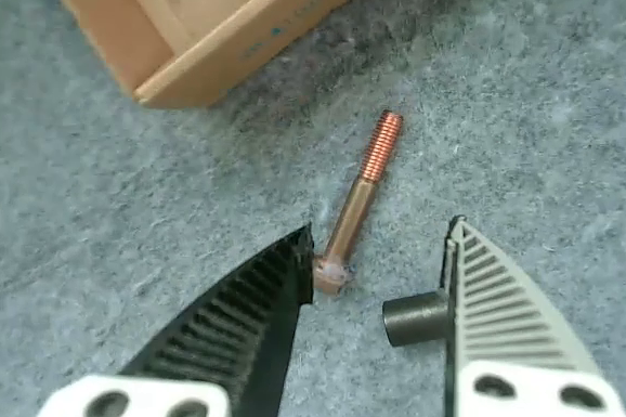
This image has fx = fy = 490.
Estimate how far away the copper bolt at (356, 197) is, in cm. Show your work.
Actual span ≈ 7.4 cm
Opposite edges: (323, 292), (388, 110)
Apparent span = √((388 - 323)² + (292 - 110)²) = 193 px
Depth = focal length × actual span / apparent span = 490 × 7.4 / 193 = 18.8 cm
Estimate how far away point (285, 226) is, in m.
0.204
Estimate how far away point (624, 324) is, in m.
0.185
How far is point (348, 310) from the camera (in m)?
0.203
